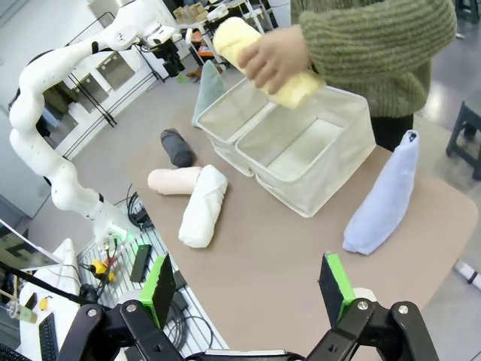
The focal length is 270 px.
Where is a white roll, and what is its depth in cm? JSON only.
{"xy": [196, 232], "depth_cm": 65.1}
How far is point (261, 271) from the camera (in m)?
0.594
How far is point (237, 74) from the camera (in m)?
3.062
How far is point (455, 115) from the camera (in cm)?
153.7
